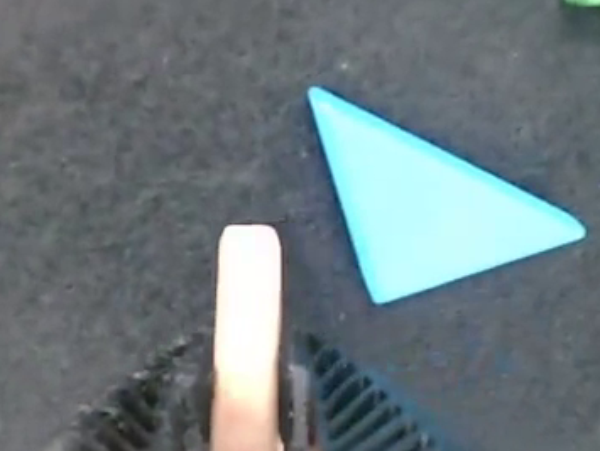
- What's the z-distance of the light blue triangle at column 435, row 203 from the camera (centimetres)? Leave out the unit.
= 11.5
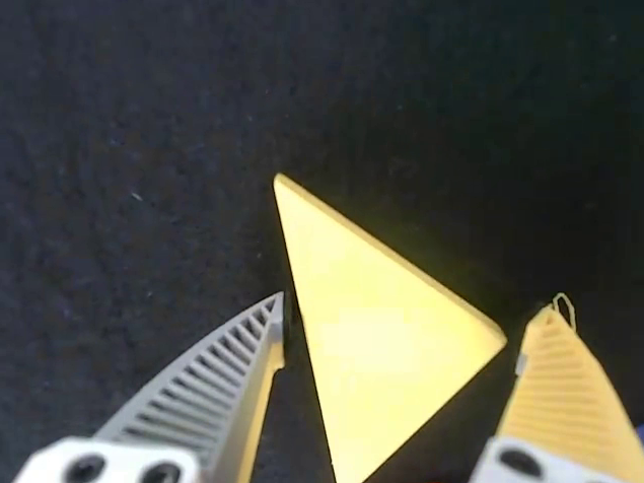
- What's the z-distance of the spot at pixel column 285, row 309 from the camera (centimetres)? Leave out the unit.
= 11.5
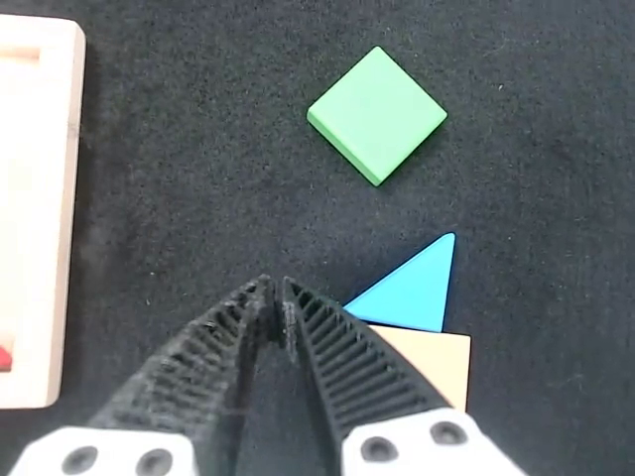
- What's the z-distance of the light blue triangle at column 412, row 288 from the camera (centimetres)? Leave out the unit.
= 15.1
